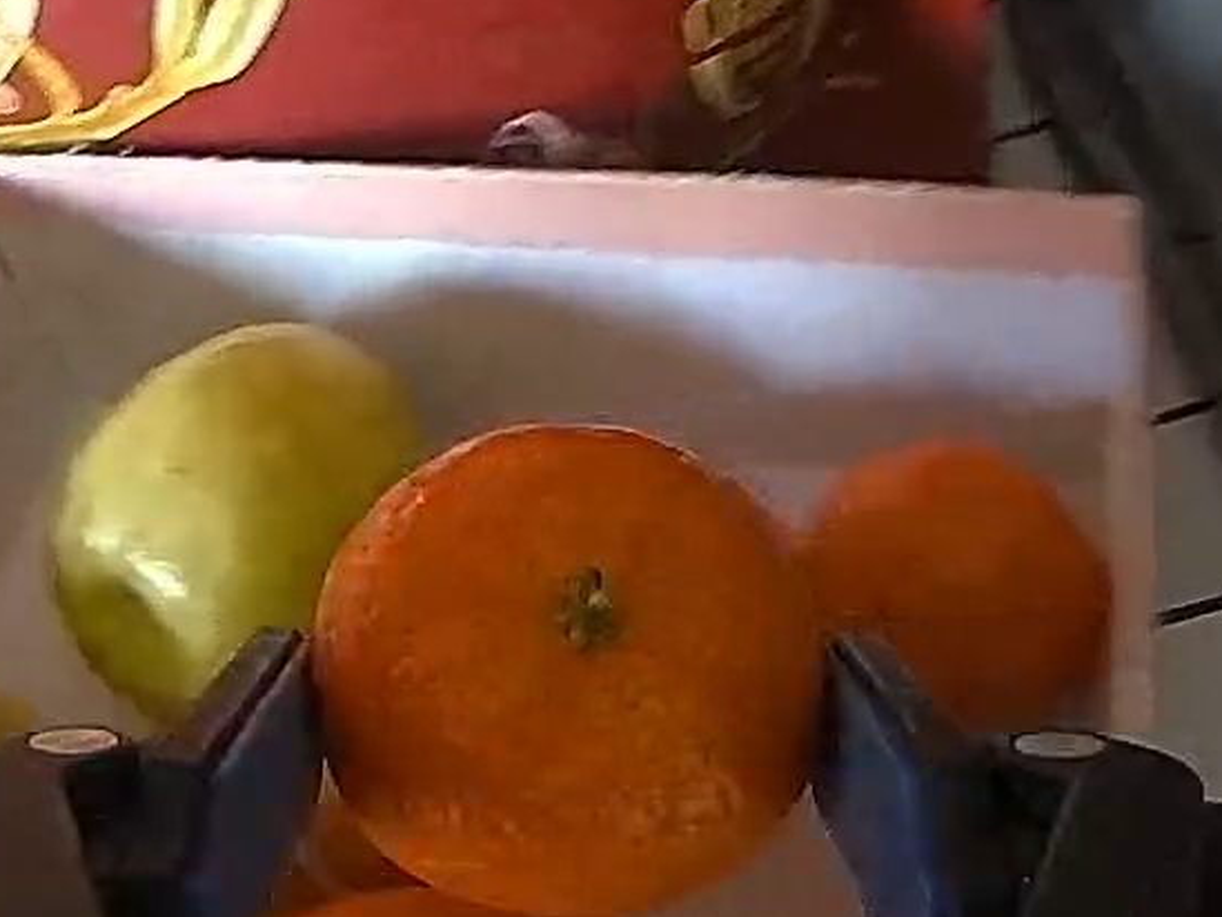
To get to the green pear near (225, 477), must the mandarin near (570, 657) move right or left in the picture? left
The mandarin stays put; to reach it, must the green pear move farther from the camera or closer to it? closer
I need to know whether the mandarin is too wide for fingers that open to 60 mm. Is it? True or false? false
